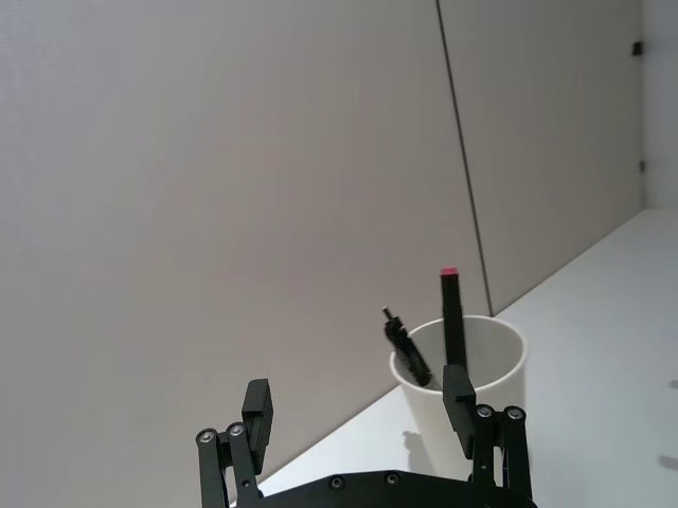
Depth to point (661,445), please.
292 millimeters
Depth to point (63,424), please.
269 millimeters
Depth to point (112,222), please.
276 millimeters
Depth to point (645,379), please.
353 millimeters
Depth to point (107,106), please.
268 millimeters
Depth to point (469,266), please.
472 millimeters
